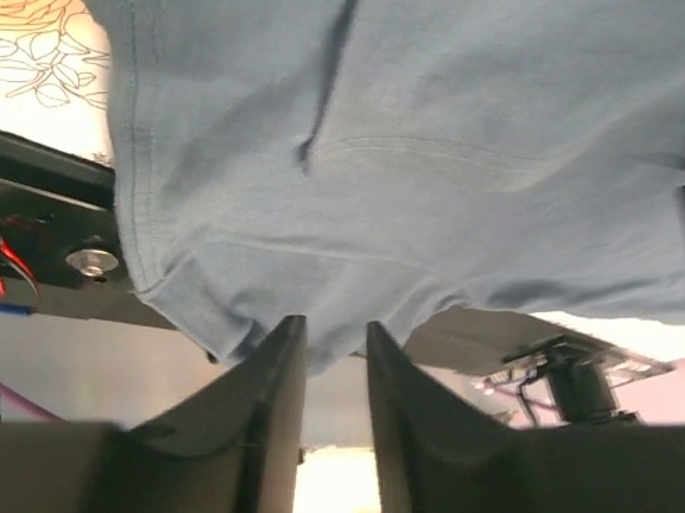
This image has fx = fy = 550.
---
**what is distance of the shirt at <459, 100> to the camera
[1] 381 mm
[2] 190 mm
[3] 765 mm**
2

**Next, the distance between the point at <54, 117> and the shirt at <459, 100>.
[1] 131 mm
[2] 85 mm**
1

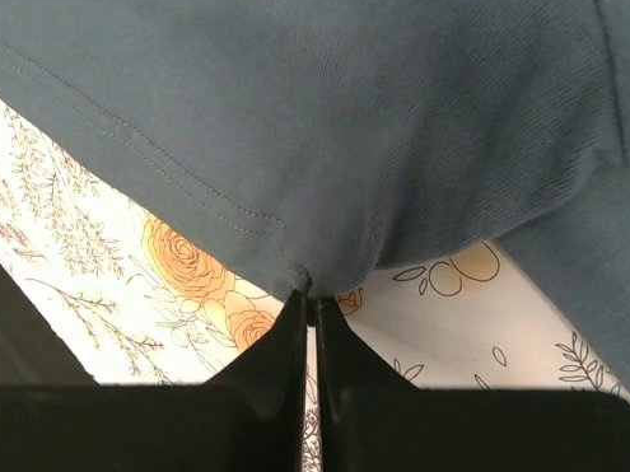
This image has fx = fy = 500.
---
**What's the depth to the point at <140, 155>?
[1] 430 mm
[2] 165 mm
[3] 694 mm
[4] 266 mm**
2

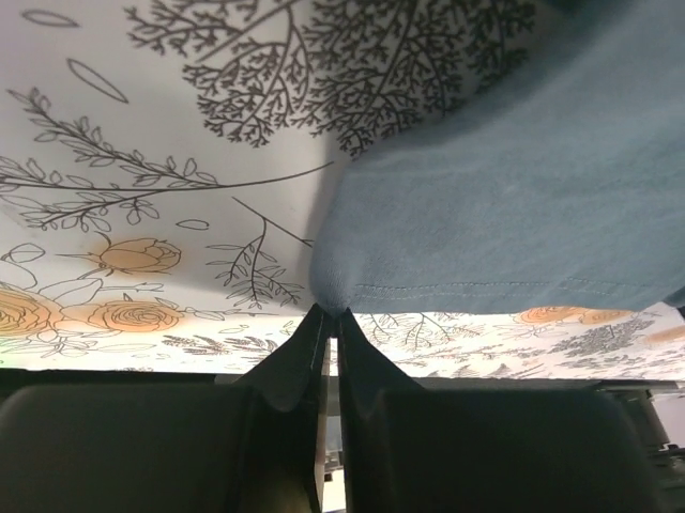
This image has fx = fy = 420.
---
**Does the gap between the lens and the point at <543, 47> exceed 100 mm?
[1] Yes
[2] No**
2

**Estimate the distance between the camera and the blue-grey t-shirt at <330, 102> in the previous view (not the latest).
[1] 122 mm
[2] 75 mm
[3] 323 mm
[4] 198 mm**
1

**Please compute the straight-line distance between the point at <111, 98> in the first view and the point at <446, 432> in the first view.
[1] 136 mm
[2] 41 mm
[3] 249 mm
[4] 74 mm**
1

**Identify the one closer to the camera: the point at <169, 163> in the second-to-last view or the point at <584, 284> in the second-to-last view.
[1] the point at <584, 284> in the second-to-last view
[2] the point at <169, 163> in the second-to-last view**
1

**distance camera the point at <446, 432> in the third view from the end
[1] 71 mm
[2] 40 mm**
1

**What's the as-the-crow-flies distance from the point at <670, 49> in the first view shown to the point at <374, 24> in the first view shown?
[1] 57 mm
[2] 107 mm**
2

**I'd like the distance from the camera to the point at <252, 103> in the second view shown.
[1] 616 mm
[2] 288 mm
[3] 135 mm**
3

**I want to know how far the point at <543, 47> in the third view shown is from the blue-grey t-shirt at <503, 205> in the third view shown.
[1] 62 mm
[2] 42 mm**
2

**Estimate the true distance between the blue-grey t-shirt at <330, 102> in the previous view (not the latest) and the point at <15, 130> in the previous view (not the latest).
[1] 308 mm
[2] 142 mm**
2

